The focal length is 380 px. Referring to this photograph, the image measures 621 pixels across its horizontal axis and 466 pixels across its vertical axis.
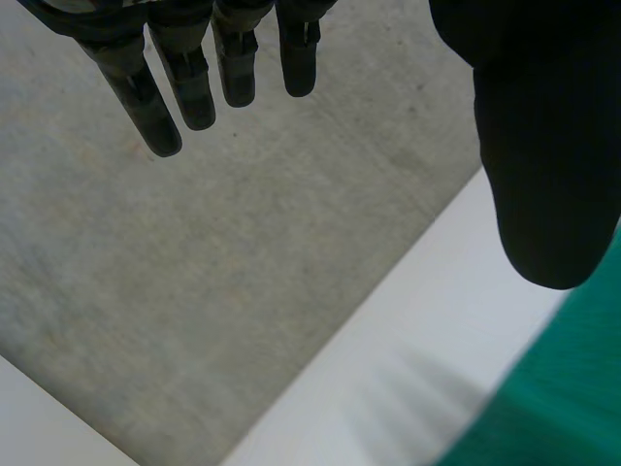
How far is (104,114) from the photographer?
528 millimetres

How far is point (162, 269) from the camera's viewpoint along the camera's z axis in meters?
0.54

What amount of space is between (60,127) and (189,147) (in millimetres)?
172

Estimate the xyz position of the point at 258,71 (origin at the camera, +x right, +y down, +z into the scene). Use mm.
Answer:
(-79, -248, 570)

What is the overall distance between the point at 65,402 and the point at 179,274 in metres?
0.23

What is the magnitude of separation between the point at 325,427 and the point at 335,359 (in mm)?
108

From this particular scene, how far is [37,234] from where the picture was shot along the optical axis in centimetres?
51.1

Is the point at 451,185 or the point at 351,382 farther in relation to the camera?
the point at 451,185

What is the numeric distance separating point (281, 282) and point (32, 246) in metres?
0.34

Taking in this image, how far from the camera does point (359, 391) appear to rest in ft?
1.45

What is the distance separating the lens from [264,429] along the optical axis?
0.53 m

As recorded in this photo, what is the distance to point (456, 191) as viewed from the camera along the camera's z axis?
63.0 cm

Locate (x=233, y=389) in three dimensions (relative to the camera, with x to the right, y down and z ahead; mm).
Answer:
(-115, 226, 558)

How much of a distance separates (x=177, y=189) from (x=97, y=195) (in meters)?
0.11

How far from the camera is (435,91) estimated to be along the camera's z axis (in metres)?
0.62

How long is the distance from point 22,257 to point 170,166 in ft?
0.75

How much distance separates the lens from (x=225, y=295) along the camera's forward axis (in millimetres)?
558

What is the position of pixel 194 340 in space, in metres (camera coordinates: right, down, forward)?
(-0.169, 0.150, 0.549)

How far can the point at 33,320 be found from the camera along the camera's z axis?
509mm

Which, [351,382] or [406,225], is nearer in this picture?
[351,382]

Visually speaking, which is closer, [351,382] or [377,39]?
[351,382]
